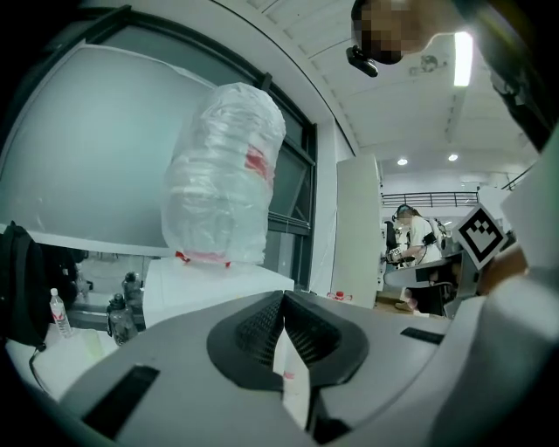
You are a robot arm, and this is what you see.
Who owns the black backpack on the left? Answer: I can't tell from the photo who owns it.
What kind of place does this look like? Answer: An indoor workspace or lab
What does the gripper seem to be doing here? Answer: Holding a thin white item
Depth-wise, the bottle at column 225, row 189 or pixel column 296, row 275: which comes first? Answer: The bottle at column 225, row 189 is nearer the lens.
